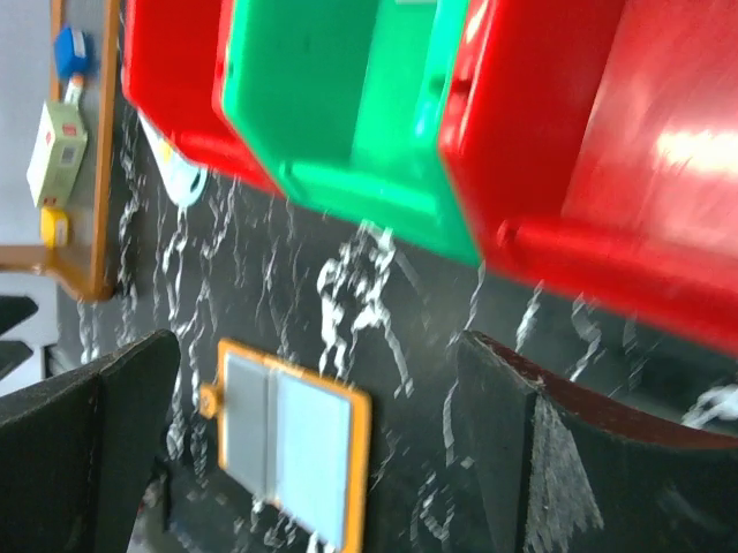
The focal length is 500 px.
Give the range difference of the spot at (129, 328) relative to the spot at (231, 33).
That's about 0.308 m.
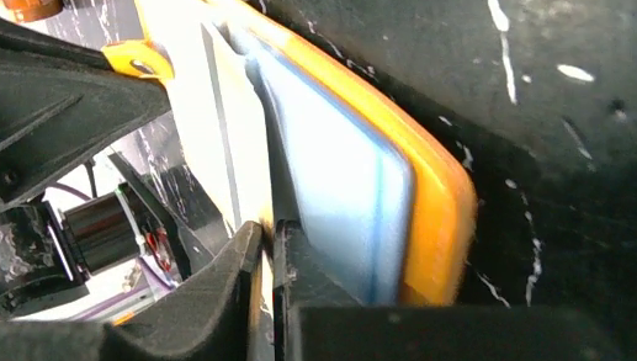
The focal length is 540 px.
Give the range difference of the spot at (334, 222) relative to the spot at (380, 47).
That's about 0.022 m.
